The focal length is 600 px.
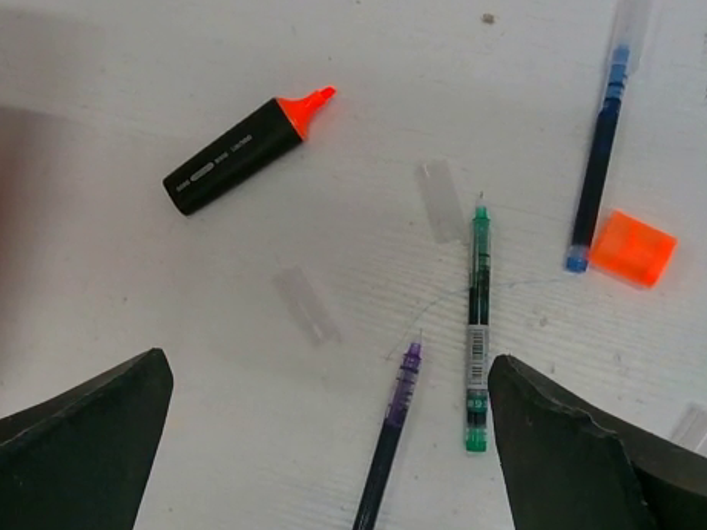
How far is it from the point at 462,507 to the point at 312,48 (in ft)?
0.806

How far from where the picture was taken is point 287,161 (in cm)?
31.7

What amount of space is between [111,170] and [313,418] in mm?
175

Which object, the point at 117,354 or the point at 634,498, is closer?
the point at 634,498

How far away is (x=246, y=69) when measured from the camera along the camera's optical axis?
33.0cm

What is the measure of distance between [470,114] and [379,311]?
11.0cm

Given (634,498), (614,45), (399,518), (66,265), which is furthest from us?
(66,265)

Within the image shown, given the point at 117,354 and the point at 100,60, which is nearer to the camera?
the point at 117,354

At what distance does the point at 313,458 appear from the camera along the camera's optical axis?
28.6 centimetres

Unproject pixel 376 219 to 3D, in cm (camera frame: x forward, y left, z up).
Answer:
(30.4, -1.2, 2.2)

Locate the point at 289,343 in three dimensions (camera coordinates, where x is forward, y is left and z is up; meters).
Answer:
(0.299, 0.032, -0.040)

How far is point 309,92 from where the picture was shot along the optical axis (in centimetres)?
32.2

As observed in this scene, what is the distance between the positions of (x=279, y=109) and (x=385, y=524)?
0.685ft

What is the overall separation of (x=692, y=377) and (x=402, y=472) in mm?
140

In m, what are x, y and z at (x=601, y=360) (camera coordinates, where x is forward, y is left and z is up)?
(0.276, -0.115, -0.045)

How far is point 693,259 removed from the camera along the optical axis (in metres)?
0.279

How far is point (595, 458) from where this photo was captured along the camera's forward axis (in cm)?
8.6

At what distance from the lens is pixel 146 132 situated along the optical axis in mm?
332

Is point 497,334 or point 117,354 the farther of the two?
point 117,354

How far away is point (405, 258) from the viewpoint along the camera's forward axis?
298 millimetres

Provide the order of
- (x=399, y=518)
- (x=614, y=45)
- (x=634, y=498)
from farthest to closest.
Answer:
1. (x=614, y=45)
2. (x=399, y=518)
3. (x=634, y=498)

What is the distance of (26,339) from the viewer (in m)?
0.320

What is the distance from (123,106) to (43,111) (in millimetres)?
49
